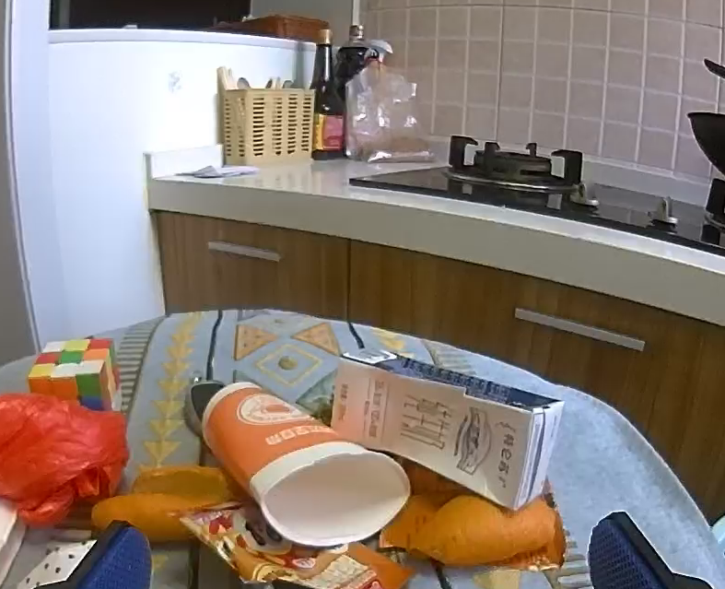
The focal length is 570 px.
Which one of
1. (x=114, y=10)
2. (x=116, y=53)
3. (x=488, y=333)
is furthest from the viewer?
(x=114, y=10)

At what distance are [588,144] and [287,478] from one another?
3.284 feet

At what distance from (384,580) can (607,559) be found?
0.18 m

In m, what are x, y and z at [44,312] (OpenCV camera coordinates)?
(-0.475, 0.015, 0.756)

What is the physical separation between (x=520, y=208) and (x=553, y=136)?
0.52 m

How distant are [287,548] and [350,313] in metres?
0.48

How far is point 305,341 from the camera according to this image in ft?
1.65

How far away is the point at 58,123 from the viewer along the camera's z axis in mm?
719

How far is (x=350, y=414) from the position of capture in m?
0.33

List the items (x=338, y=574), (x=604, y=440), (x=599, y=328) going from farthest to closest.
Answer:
(x=599, y=328) > (x=604, y=440) > (x=338, y=574)

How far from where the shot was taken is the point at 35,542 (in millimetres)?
263

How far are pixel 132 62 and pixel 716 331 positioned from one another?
0.87 metres

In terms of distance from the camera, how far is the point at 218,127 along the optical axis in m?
0.98

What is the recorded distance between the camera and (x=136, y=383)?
1.411 ft

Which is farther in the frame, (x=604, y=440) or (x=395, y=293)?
(x=395, y=293)

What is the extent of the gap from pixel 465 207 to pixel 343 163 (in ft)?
1.51

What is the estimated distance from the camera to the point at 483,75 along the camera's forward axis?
112.3 cm

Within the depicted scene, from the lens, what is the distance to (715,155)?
0.64 meters

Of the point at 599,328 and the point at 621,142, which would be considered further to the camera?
the point at 621,142

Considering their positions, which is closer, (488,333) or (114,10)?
(488,333)

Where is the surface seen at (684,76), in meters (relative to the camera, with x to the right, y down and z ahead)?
(0.594, -0.429, 0.890)

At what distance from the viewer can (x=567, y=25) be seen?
0.99 m

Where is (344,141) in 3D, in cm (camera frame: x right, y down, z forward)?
(-3.8, -31.1, 112.3)
